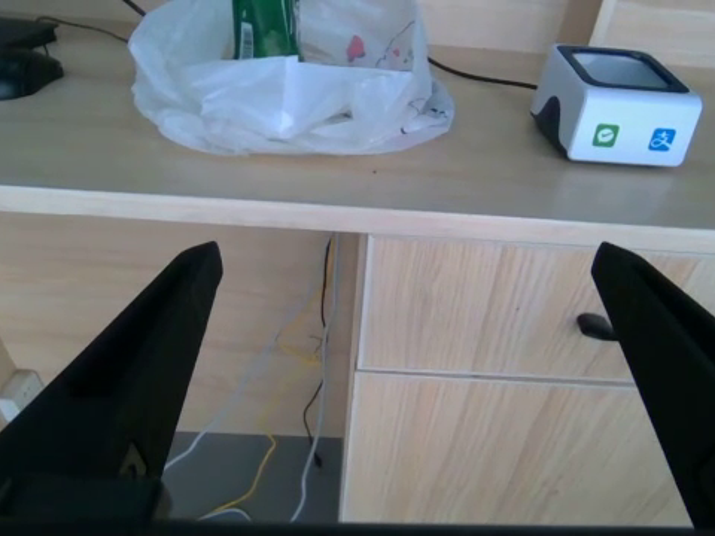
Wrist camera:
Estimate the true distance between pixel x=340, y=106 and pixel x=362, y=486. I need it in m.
Best guess: 0.38 meters.

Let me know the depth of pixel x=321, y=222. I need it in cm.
Its depth is about 30 centimeters.

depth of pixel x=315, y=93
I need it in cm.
It's 27 centimeters away.

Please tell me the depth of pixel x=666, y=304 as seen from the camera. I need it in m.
I'd say 0.10 meters.

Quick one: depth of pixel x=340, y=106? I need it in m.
The camera is 0.28 meters from pixel x=340, y=106.

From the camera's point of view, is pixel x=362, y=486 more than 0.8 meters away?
Nope.

